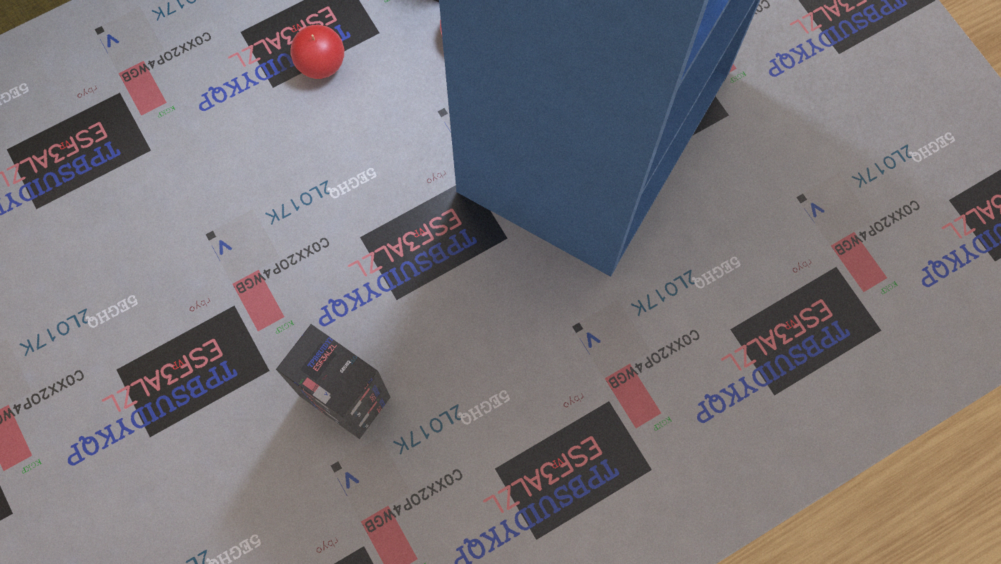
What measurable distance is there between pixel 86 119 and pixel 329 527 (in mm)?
613

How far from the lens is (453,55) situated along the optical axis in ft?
3.43

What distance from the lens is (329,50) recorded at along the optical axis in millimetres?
1392

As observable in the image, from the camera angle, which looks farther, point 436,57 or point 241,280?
point 436,57

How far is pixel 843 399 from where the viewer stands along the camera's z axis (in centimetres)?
132.2

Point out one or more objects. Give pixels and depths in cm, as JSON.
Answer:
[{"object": "box", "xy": [334, 381], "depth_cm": 117.4}]

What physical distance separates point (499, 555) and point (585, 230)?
1.263 feet

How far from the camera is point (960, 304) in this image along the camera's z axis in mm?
1357

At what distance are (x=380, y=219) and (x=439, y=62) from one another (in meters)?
0.23

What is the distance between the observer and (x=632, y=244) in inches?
54.24

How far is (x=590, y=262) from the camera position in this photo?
53.42 inches

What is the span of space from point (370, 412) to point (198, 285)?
0.28m

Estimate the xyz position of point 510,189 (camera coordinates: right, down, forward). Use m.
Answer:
(0.011, -0.107, 1.284)

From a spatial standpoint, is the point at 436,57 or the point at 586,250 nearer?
the point at 586,250

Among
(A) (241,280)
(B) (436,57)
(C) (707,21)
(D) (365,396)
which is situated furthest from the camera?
(B) (436,57)

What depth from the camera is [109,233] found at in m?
1.38

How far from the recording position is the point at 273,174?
1402 mm

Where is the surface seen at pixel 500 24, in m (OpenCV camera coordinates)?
(0.000, -0.219, 0.942)
